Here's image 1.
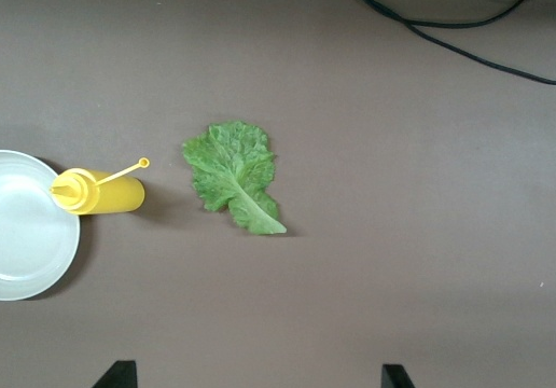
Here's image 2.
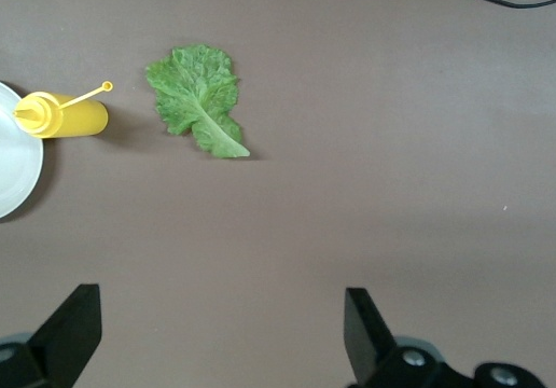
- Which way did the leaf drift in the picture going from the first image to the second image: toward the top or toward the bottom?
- toward the top
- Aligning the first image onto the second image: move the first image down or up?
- up
